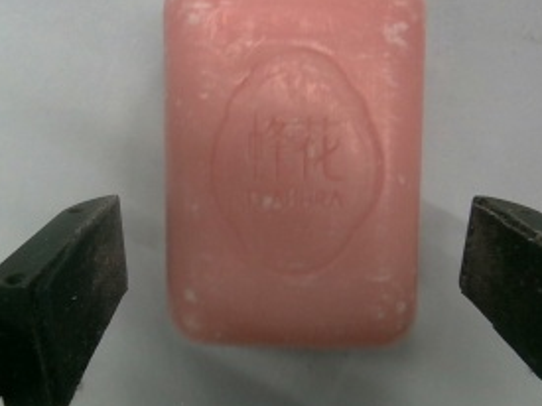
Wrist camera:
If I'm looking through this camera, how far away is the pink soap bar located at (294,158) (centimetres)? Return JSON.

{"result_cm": 8.1}

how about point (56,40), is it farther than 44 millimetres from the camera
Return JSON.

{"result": true}

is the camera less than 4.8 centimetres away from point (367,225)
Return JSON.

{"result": false}

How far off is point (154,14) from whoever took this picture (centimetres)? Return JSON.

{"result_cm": 10.4}

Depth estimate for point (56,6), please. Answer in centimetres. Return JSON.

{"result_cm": 10.4}

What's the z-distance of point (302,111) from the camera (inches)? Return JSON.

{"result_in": 3.1}

